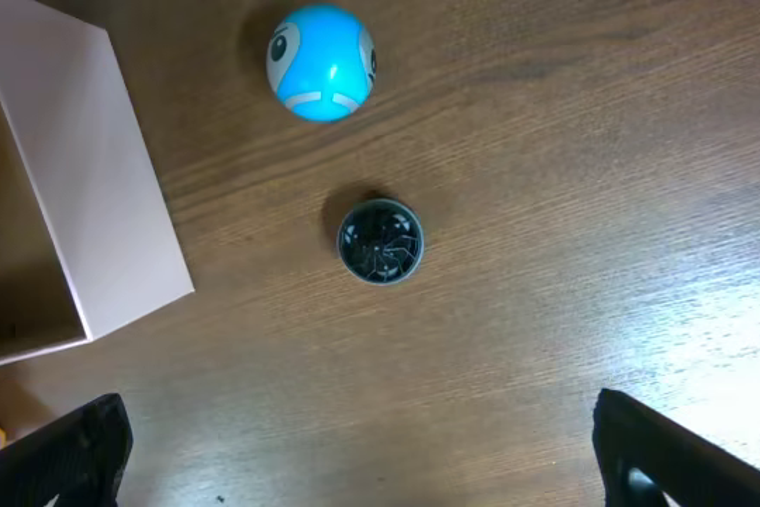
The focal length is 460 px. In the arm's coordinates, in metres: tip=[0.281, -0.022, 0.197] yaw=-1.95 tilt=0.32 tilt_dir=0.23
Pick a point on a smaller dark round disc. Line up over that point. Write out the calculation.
Smaller dark round disc: at (379, 234)
Where the gripper would land: (407, 259)
Gap right in the image ≈ -0.017 m
Gap up in the image ≈ 0.015 m
Image right, in the arm's axes = (cos(yaw), sin(yaw)) = (cos(-1.95), sin(-1.95)) = (-0.370, -0.929)
Image up, in the arm's axes = (-sin(yaw), cos(yaw)) = (0.929, -0.370)
Move = gap right × image right + gap up × image up = -0.017 × (-0.370, -0.929) + 0.015 × (0.929, -0.370) = (0.020, 0.010) m
New position = tip + move = (0.281, -0.022) + (0.020, 0.010) = (0.301, -0.012) m
Length of the move = √(0.020² + 0.010²) = 0.022 m
Lined up already (within 0.02 m)? 0.022 ≥ 0.02, so no
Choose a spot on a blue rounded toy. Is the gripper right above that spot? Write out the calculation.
Blue rounded toy: at (320, 58)
Where the gripper would land: (407, 259)
Gap right in the image ≈ -0.044 m
Gap up in the image ≈ 0.107 m
Image right, in the arm's axes = (cos(yaw), sin(yaw)) = (cos(-1.95), sin(-1.95)) = (-0.370, -0.929)
Image up, in the arm's axes = (-sin(yaw), cos(yaw)) = (0.929, -0.370)
Move = gap right × image right + gap up × image up = -0.044 × (-0.370, -0.929) + 0.107 × (0.929, -0.370) = (0.116, 0.001) m
New position = tip + move = (0.281, -0.022) + (0.116, 0.001) = (0.397, -0.021) m
Length of the move = √(0.116² + 0.001²) = 0.116 m
Lined up (within 0.02 m)? 0.116 ≥ 0.02, so no
